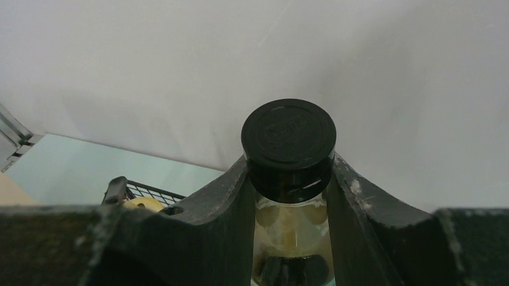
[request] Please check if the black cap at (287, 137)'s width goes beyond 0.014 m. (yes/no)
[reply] yes
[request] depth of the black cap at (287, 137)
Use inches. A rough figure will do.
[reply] 4 in
